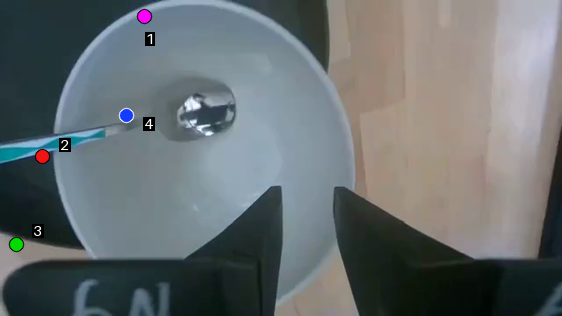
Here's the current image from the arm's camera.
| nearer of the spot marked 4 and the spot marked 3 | The spot marked 4. |
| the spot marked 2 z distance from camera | 8 inches. |
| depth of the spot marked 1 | 5 inches. |
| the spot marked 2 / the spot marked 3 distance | 3 inches. |
